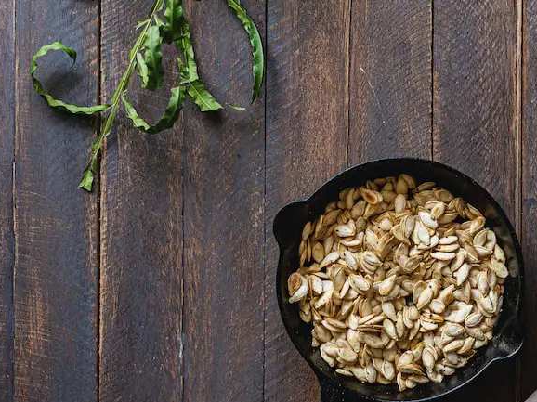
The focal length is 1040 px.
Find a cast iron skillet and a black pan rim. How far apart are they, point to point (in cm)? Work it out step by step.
Cast iron skillet: pixel (349, 386), depth: about 76.5 cm
Black pan rim: pixel (379, 163), depth: about 75.1 cm
Offset across the image: about 16.4 cm
Depth offset = 76.5 - 75.1 = 1.4 cm
Distance = sqrt(offset across the image^2 + depth offset^2) = sqrt(16.4^2 + 1.4^2) = 16.5 cm
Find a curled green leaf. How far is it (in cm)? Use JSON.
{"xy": [49, 97], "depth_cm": 81.2}
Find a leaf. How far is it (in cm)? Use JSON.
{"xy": [193, 74], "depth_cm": 79.8}
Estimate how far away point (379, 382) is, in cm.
77.1
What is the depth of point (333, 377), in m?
0.76
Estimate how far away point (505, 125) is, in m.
0.79
